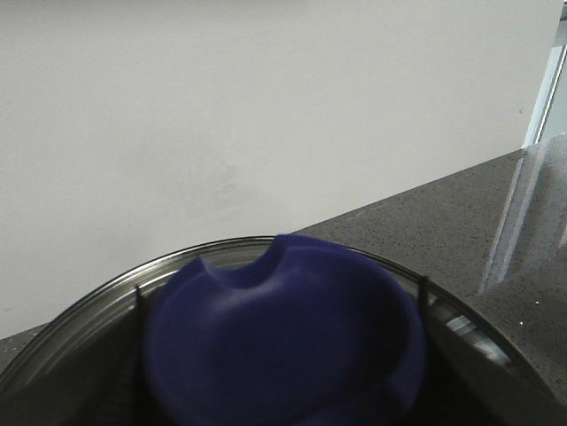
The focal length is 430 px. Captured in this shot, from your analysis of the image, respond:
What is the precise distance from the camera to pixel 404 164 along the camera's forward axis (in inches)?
20.82

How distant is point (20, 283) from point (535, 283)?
0.446m

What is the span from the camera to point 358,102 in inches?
17.61

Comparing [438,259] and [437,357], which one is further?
[438,259]

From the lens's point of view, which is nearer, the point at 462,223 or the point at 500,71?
the point at 462,223

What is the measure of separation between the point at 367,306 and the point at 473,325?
0.103 meters

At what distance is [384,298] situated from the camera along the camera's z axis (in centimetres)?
9.1

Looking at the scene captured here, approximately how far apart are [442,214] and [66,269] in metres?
0.392

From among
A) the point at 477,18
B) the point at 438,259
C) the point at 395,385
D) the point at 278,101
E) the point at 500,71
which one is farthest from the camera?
the point at 500,71

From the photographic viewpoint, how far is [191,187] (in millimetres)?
393

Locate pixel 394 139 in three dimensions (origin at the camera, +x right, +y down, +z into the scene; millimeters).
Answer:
(127, -61, 499)

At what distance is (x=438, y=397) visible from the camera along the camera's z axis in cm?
7.6

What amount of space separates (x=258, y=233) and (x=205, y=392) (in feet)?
1.253

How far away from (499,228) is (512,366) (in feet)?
1.179

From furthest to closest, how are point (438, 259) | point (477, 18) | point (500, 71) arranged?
point (500, 71) → point (477, 18) → point (438, 259)

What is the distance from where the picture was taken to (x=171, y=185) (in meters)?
0.381

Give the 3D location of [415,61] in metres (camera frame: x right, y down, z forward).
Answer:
(0.138, -0.139, 0.462)

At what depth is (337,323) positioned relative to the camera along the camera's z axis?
9.1 cm

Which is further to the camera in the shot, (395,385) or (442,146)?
(442,146)

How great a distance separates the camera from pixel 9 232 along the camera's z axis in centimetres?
32.6

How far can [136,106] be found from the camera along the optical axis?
0.335 m

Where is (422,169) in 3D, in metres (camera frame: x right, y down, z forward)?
(0.174, -0.031, 0.549)

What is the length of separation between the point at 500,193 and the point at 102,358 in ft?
1.823
